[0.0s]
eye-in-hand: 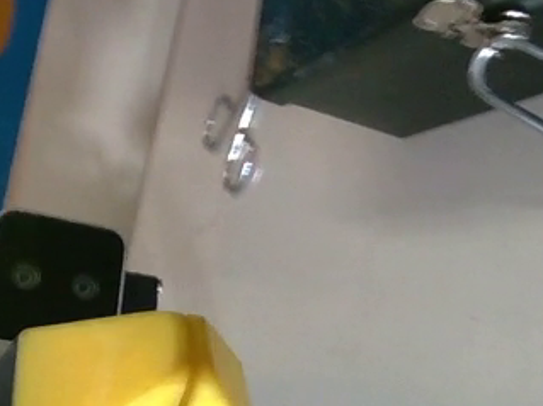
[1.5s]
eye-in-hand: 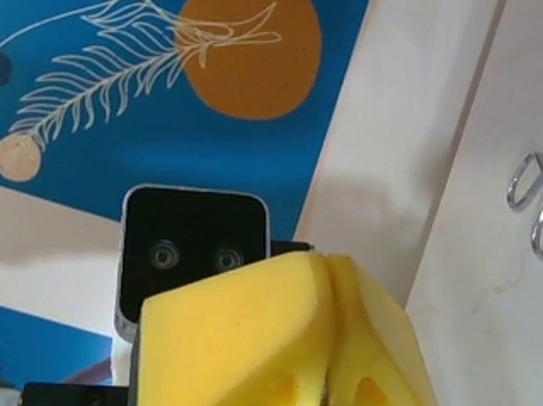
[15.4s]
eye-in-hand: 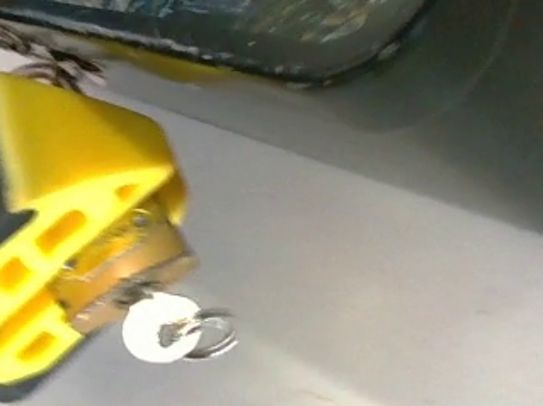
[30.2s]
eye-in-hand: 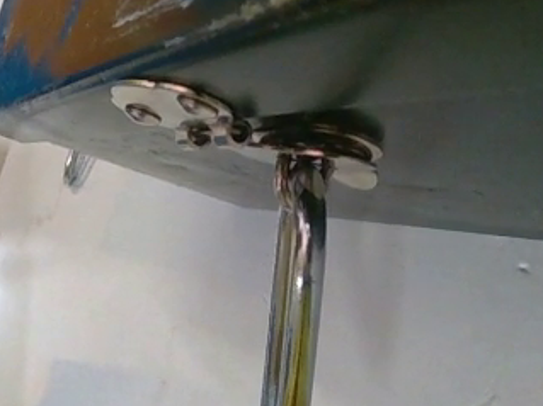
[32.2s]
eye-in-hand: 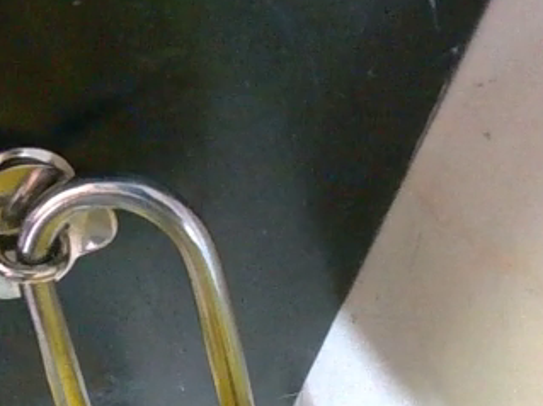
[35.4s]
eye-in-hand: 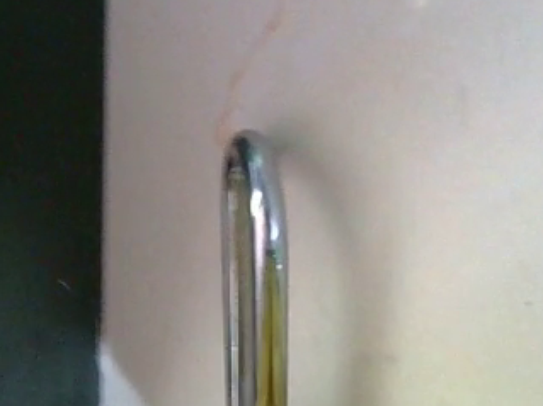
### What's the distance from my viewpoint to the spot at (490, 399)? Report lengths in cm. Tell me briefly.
7.3 cm.

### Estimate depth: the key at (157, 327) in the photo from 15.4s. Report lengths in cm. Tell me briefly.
Depth: 14.5 cm.

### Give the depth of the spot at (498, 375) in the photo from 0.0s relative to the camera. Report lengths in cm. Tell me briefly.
Its depth is about 26.0 cm.

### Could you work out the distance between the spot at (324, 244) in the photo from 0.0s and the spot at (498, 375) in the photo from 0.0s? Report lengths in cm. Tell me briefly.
14.7 cm or so.

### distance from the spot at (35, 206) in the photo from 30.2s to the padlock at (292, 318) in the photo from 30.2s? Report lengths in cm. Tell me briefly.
Best guess: 37.3 cm.

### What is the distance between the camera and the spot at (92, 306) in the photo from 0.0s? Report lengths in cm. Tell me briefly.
20.6 cm.

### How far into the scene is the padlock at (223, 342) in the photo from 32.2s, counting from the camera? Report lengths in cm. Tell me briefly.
8.0 cm from the camera.

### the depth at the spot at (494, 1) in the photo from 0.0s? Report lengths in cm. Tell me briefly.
It's roughly 20.2 cm from the lens.

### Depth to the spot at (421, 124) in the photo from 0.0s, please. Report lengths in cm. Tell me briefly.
It's 31.7 cm away.

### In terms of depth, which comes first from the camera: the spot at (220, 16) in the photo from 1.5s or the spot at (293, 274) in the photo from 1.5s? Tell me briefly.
The spot at (293, 274) in the photo from 1.5s, it seems.

